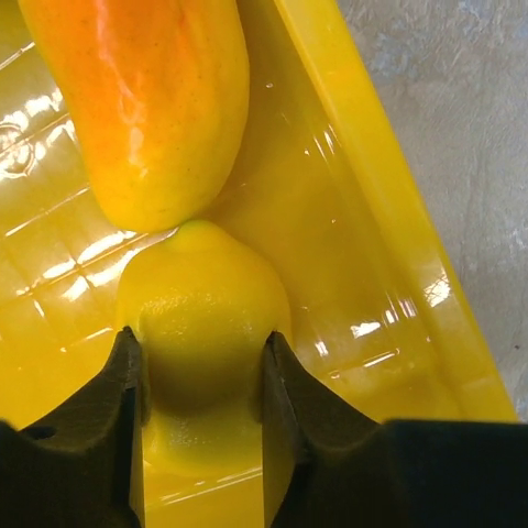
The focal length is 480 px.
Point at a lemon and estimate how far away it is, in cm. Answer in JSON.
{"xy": [204, 307], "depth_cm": 13.0}
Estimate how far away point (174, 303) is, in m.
0.131
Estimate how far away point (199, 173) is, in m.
0.140
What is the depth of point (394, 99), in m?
0.163
